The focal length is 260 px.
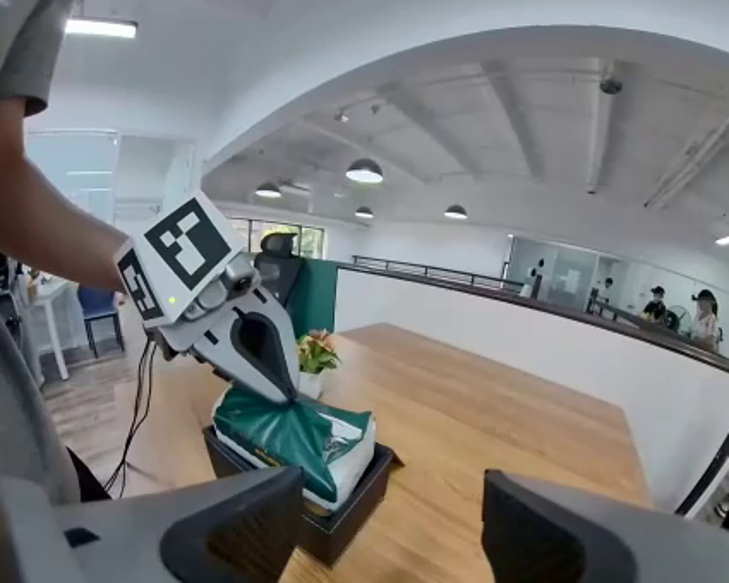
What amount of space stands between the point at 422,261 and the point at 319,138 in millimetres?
3502

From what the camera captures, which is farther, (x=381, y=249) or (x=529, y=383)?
(x=381, y=249)

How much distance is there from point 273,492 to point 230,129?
3379mm

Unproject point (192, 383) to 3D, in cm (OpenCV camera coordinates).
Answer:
(-39.5, 19.0, 51.9)

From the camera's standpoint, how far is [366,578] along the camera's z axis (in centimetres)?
17.1

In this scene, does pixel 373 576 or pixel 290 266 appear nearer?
pixel 373 576

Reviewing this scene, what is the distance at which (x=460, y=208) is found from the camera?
5.567m

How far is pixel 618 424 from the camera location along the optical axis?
452mm

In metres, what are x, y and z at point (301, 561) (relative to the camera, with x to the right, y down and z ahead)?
(-0.081, 0.283, 0.187)

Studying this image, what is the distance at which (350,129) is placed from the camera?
4190 mm

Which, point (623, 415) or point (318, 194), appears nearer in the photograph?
point (623, 415)

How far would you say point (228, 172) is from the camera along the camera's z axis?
5.054m

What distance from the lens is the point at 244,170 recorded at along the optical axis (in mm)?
5191

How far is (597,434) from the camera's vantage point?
1.359ft

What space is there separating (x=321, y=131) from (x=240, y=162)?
76.08 inches

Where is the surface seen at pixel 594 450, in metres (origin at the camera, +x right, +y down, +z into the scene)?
(0.496, 0.324, 0.362)

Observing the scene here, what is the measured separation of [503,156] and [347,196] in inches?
142.13

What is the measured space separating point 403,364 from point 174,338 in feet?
2.162

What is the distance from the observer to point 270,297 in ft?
0.848

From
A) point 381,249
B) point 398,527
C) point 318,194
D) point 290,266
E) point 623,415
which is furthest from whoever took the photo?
point 381,249

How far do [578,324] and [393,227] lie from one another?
6176 millimetres

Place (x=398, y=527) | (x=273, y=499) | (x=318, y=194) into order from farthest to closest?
1. (x=318, y=194)
2. (x=398, y=527)
3. (x=273, y=499)

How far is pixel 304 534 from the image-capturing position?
186 millimetres
